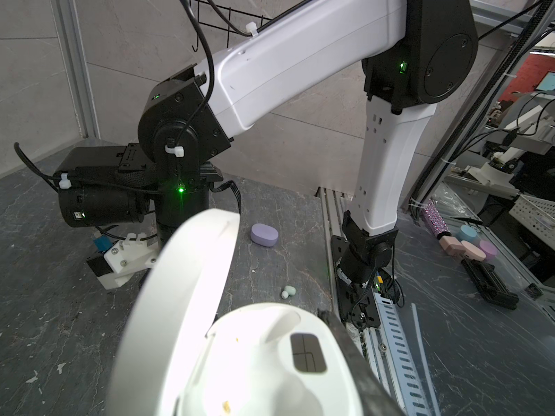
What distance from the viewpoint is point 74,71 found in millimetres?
592

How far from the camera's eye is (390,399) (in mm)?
64

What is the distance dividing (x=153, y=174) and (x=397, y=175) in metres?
0.301

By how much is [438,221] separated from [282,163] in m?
0.485

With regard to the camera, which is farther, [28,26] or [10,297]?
[28,26]

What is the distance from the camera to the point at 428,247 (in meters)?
0.640

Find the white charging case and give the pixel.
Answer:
[264,360]

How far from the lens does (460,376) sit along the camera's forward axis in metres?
0.390

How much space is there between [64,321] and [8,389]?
0.233 feet

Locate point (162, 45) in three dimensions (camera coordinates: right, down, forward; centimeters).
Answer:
(-29.2, -38.6, 56.8)

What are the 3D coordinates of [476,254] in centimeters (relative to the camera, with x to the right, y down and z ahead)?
(51.1, 11.1, 61.6)

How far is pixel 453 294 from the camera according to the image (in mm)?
527

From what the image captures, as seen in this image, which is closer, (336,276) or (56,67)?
(336,276)

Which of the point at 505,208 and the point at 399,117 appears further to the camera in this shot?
the point at 505,208

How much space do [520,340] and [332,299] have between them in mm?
380

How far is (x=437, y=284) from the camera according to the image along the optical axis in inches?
21.26

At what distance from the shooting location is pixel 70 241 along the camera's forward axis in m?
0.401

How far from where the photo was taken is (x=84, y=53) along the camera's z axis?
589 millimetres
